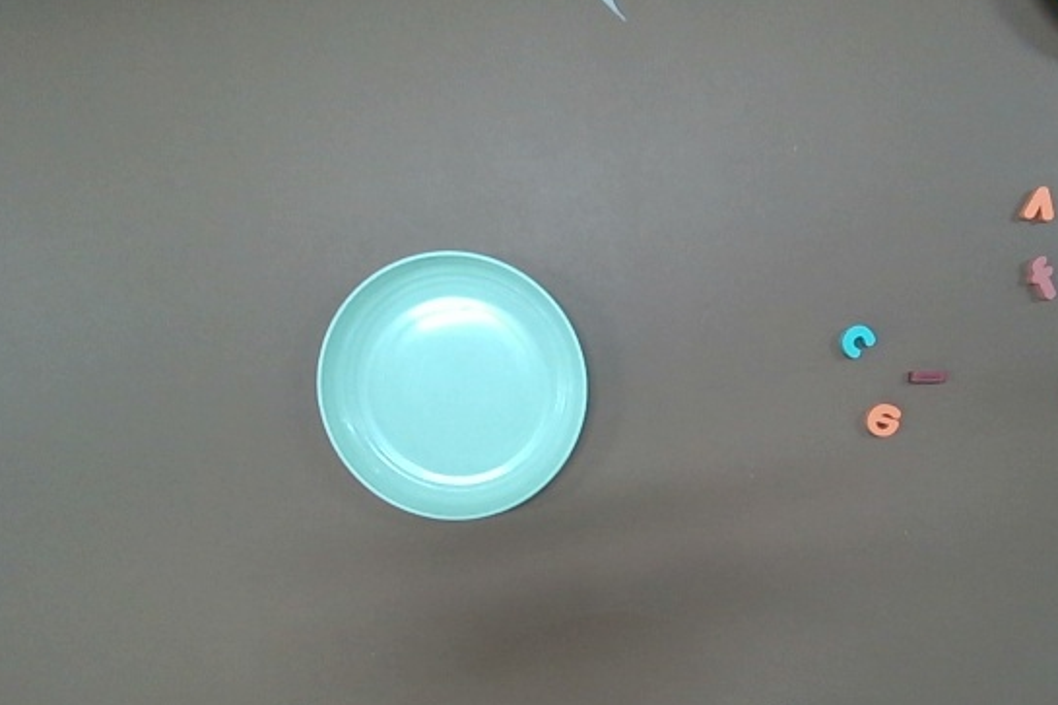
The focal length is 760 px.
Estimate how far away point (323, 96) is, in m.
0.542
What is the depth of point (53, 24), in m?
0.530
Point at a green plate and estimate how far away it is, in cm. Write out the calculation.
Pixel: (451, 385)
Opposite edges: (317, 386), (585, 386)
Span in pixels = 585 - 317 = 268 px
True span ≈ 19.7 cm
Depth = focal length × true span / span in pixels = 760 × 19.7 / 268 = 55.9 cm
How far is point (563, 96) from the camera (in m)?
0.546
